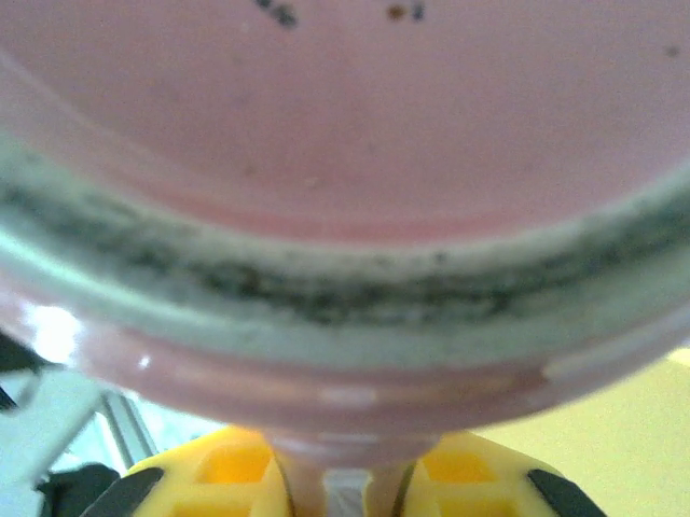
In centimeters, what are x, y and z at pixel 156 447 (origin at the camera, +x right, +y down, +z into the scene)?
(-25.9, 25.6, 58.1)

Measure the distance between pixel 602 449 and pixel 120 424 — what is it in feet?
2.112

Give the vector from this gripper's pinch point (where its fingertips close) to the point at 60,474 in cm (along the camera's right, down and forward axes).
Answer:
(-28.5, 17.7, 32.8)

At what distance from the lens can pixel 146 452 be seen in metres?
0.585

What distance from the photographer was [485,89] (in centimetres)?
5.4

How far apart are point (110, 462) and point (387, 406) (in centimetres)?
71.4

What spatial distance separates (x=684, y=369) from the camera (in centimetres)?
32.2

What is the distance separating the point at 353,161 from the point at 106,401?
2.625 ft

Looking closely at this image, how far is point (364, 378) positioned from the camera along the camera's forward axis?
0.049 meters

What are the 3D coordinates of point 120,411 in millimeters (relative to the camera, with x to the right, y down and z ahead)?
(-357, 238, 668)

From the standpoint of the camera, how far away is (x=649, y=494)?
29.3 centimetres

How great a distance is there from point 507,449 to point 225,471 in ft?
0.155

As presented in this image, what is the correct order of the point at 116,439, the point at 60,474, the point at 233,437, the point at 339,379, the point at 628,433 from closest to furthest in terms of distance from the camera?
the point at 339,379 < the point at 233,437 < the point at 628,433 < the point at 60,474 < the point at 116,439

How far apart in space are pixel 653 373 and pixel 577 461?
92 millimetres

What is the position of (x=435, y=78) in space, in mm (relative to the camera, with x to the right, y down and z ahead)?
(11, -23, 53)

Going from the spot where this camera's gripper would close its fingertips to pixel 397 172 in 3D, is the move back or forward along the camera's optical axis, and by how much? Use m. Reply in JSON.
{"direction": "back", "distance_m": 0.039}

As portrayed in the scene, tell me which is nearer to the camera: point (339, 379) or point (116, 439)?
point (339, 379)

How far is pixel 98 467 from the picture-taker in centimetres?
44.6

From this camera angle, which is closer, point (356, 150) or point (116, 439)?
point (356, 150)

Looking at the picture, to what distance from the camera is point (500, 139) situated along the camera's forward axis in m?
0.054

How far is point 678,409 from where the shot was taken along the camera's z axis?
0.310m

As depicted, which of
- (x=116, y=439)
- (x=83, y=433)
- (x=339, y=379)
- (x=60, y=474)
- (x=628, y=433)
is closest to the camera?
(x=339, y=379)

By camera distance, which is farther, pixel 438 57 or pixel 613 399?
pixel 613 399

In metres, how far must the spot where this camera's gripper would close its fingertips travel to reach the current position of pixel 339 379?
0.049

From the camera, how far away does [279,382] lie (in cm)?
5.0

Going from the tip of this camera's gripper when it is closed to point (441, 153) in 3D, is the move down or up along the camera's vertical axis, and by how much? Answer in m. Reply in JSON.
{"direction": "up", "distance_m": 0.050}

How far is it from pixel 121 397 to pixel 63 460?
130 mm
